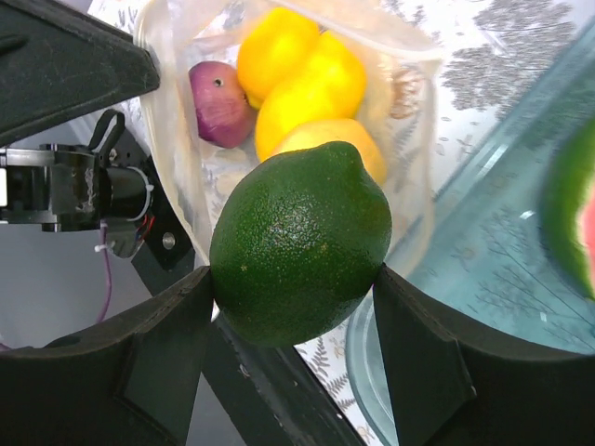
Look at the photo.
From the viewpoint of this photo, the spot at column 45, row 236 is 22.5in away.
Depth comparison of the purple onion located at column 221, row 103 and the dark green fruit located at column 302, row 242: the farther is the purple onion.
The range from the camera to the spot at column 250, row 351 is 15.0in.
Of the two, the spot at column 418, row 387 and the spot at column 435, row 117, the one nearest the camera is the spot at column 418, row 387.
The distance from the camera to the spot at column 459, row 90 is 11.0in.
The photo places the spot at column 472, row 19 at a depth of 10.7in.
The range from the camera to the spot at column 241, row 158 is 14.9in.
